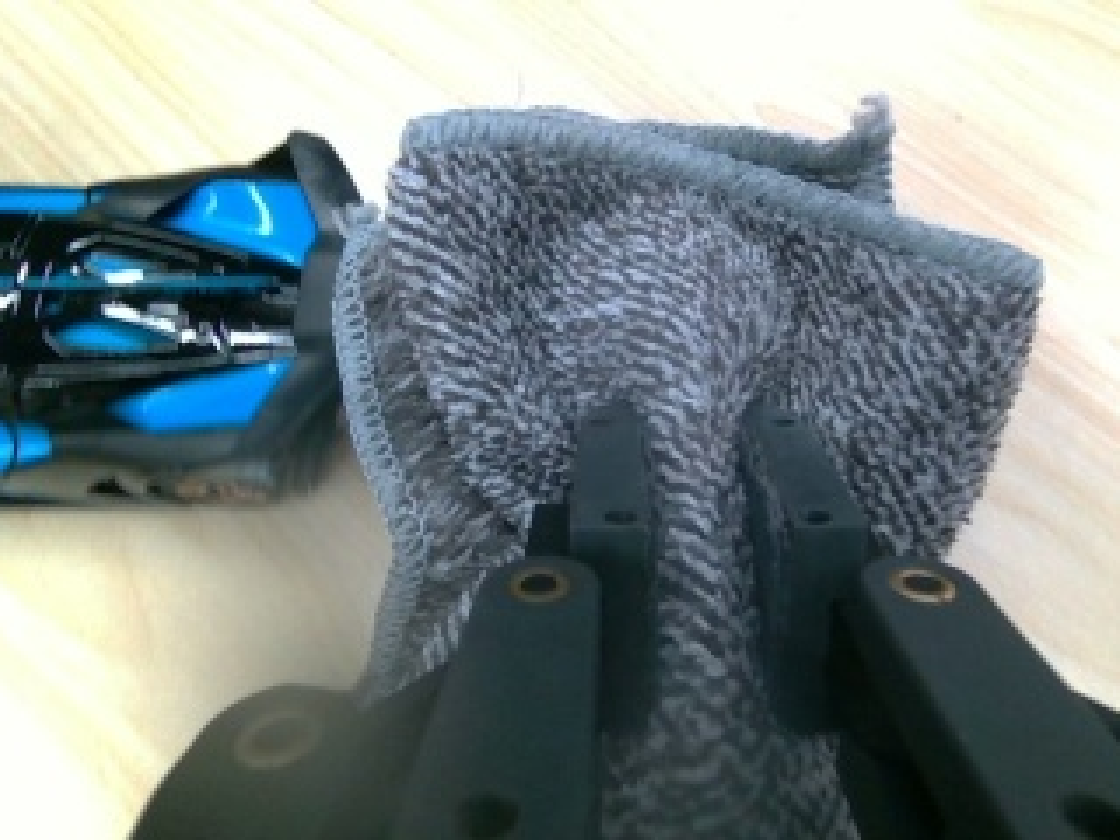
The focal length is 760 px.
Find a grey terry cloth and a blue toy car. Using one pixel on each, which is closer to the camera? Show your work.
Grey terry cloth: at (680, 271), depth ≈ 9.4 cm
Blue toy car: at (110, 344), depth ≈ 13.7 cm
Compare the depths: 9.4 < 13.7
Answer: grey terry cloth
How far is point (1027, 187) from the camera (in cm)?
18.3
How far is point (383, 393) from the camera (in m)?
0.095
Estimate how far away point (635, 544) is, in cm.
7.1
